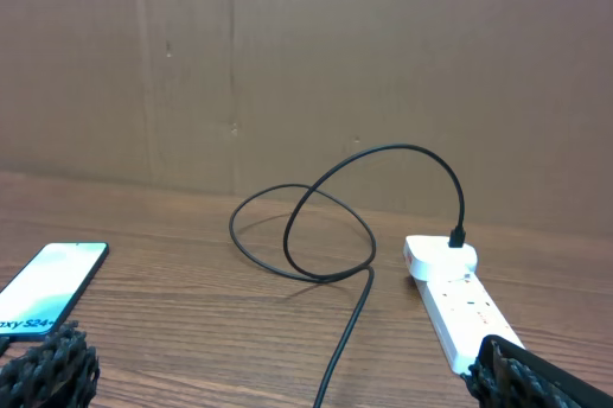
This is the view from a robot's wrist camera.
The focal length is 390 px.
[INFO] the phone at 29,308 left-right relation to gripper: left
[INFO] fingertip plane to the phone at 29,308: 21.5 cm
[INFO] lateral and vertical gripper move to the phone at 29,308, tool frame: 24.8 cm to the left, then 16.2 cm down
